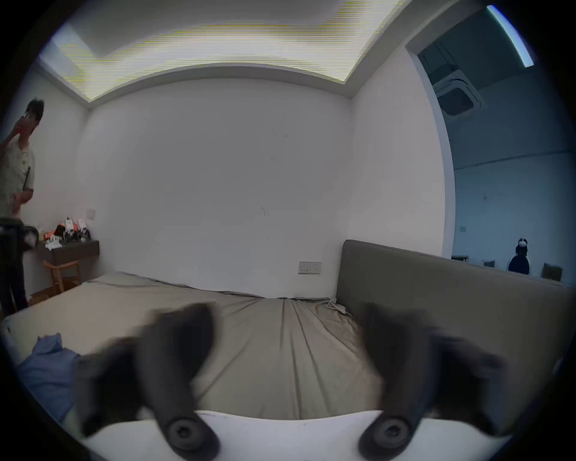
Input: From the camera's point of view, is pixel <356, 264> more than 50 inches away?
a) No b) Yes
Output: a
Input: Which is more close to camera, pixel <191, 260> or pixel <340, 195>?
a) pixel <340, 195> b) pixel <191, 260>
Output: b
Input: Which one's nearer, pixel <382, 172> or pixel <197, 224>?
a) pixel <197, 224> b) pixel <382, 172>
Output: b
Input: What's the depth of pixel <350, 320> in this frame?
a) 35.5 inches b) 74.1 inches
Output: a
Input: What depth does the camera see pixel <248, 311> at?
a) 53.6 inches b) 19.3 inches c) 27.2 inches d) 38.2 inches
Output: d
